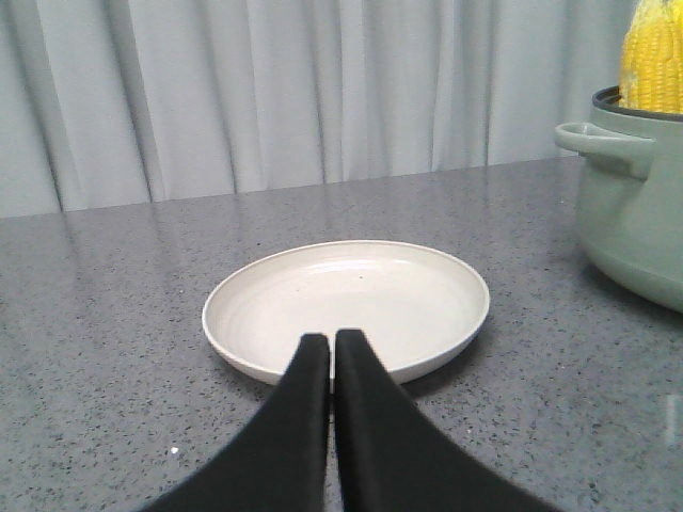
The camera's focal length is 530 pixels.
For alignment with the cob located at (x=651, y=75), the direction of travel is right.
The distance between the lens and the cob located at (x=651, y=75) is 38.3 centimeters.
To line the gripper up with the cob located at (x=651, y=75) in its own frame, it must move 3.9 centimeters up.
